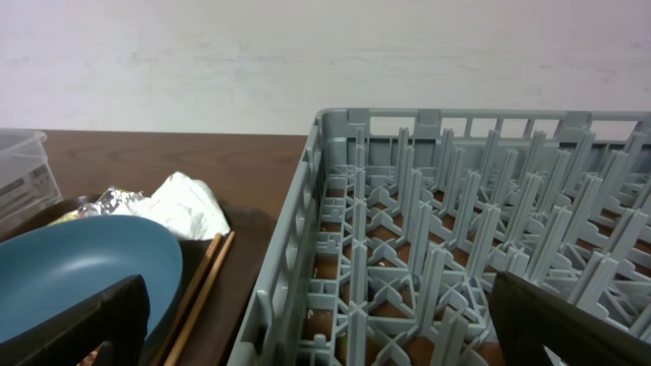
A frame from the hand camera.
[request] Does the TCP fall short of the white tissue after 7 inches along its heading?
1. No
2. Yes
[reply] 2
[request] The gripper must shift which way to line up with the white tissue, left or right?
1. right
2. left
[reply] 2
